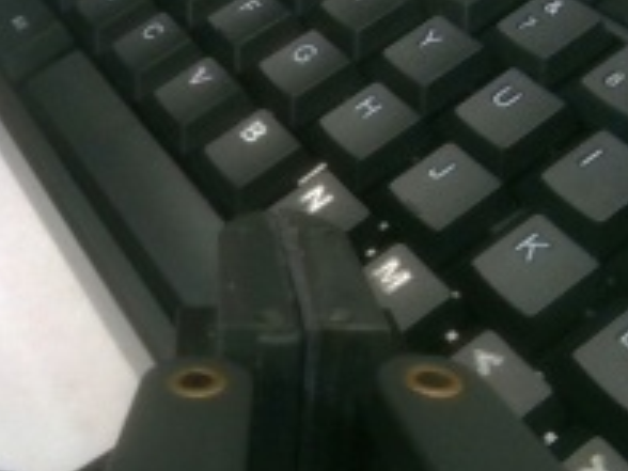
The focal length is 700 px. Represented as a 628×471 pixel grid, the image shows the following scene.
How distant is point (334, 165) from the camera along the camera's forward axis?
4.96 inches

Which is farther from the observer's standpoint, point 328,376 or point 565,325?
point 565,325

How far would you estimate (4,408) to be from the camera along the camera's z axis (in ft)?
0.405

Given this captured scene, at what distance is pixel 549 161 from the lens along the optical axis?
120 mm

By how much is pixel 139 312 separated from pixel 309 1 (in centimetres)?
7.4

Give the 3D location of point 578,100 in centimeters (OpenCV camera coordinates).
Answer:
(4.5, -2.3, 12.6)

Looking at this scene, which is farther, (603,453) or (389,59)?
(389,59)

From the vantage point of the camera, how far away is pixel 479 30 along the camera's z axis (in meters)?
0.137

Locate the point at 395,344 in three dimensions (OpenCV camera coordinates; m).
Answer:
(0.009, 0.012, 0.079)

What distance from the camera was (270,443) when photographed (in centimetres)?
7.5

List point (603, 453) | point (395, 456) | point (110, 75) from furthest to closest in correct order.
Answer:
1. point (110, 75)
2. point (603, 453)
3. point (395, 456)

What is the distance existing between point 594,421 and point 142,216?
3.02 inches

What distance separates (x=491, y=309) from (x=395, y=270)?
0.049ft

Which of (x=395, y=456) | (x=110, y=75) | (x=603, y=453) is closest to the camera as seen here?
(x=395, y=456)

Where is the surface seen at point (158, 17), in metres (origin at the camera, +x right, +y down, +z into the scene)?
(-0.033, -0.047, 0.145)

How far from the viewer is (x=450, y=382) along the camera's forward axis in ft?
0.234

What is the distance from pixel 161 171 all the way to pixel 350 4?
0.166 feet

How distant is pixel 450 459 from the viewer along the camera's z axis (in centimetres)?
6.0

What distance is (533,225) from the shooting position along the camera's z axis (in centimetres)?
11.2

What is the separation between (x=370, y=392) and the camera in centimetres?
7.1

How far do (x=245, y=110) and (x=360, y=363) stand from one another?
0.071 metres

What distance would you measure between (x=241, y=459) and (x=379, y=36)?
0.328 ft
